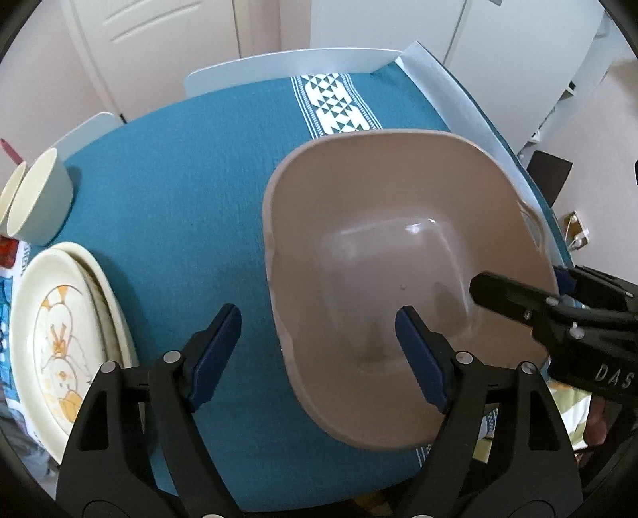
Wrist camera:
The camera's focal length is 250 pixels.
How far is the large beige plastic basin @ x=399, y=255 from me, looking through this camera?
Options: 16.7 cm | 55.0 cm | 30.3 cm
16.7 cm
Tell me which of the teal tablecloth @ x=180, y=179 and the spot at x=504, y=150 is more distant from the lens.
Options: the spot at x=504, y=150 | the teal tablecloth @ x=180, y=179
the teal tablecloth @ x=180, y=179
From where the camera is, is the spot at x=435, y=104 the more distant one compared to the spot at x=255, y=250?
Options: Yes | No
Yes
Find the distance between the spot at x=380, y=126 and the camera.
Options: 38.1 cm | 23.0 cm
23.0 cm
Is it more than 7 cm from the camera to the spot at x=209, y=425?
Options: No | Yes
Yes
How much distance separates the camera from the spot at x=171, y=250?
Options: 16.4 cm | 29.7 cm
16.4 cm
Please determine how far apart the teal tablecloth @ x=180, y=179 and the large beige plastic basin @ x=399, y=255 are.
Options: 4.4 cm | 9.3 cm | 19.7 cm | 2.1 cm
19.7 cm
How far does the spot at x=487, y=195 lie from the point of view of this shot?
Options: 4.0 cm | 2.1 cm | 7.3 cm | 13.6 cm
13.6 cm
